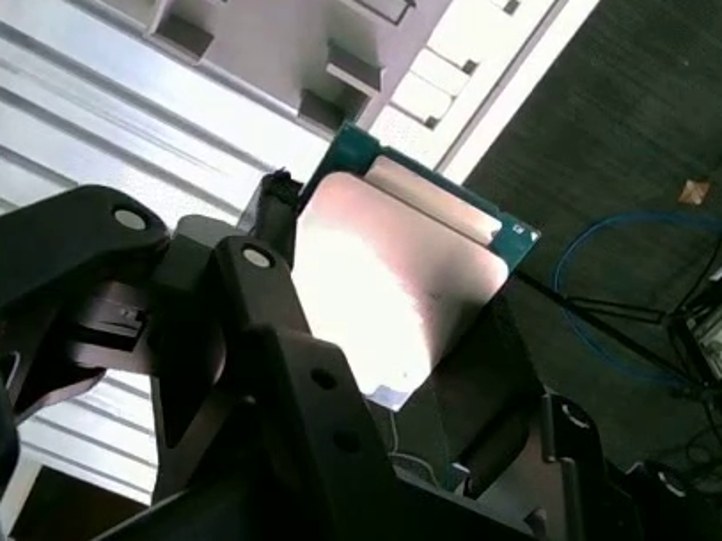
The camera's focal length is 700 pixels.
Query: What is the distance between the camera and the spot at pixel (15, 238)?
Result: About 8.8 cm.
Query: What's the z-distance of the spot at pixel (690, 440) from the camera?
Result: About 173.9 cm.
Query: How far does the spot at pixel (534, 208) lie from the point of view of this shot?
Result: About 141.3 cm.
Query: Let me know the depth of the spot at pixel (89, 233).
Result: About 9.6 cm.
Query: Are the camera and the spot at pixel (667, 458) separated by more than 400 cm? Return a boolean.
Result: False
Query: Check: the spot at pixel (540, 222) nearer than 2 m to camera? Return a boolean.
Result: True
